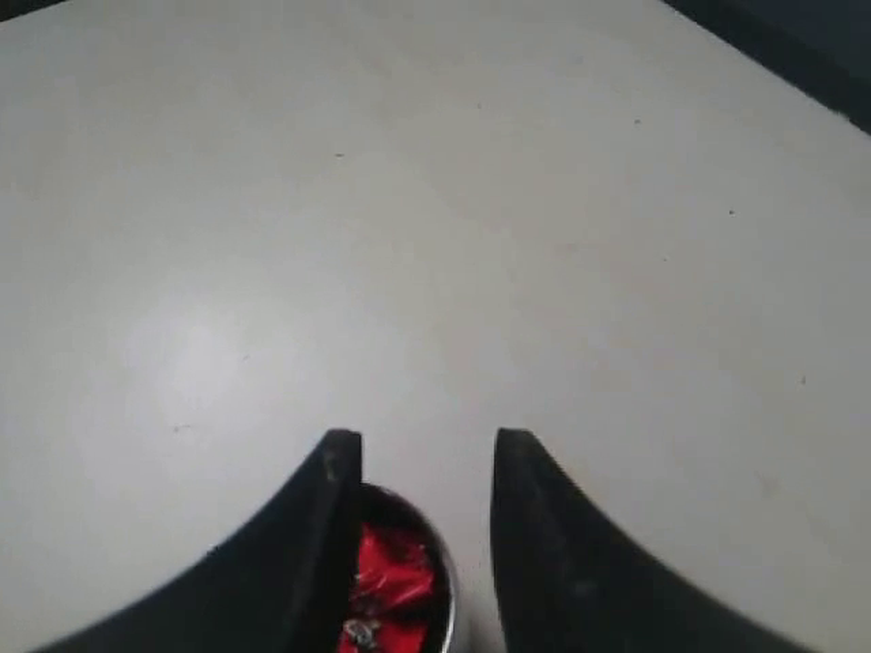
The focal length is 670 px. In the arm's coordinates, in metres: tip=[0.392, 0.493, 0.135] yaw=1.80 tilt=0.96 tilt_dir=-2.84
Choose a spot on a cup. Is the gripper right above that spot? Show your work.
Cup: at (442, 587)
Spot straight below the gripper: (449, 571)
Error right in the picture ≈ -0.002 m
Error up in the picture ≈ -0.004 m
Picture right, in the arm's axes = (cos(yaw), sin(yaw)) = (cos(1.80), sin(1.80)) = (-0.227, 0.974)
Picture up, in the arm's axes = (-sin(yaw), cos(yaw)) = (-0.974, -0.227)
Move = error right × picture right + error up × picture up = -0.002 × (-0.227, 0.974) + (-0.004) × (-0.974, -0.227) = (0.004, -0.001) m
Goal = tip + move = (0.392, 0.493) + (0.004, -0.001) = (0.396, 0.492) m
Distance to move = √(0.004² + (-0.001)²) = 0.004 m
Lined up (within 0.02 m)? 0.004 < 0.02, so yes
